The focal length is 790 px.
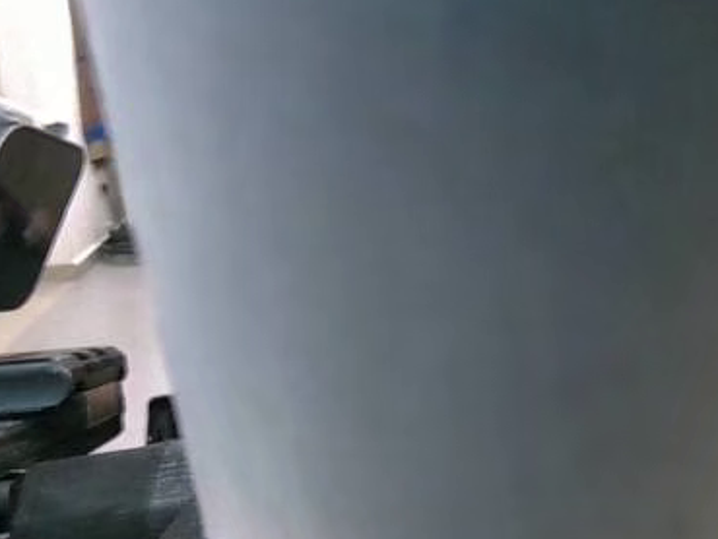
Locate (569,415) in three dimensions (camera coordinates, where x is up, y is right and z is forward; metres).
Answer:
(-0.009, 0.013, 0.047)

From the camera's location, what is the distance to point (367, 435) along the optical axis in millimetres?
51

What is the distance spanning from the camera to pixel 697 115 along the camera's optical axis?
40mm

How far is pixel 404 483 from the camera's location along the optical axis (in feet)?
0.169

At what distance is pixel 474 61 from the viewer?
0.042 meters

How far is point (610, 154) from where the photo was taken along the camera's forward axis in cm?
4.1

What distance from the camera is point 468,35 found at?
4.1cm

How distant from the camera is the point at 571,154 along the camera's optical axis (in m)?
0.042

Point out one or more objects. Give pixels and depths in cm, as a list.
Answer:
- leg [569,301]: 4.4 cm

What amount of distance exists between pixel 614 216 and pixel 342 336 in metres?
0.018

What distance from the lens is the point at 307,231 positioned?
48 millimetres

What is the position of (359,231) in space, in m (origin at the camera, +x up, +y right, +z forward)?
(0.002, 0.000, 0.047)

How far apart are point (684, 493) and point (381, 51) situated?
0.033m
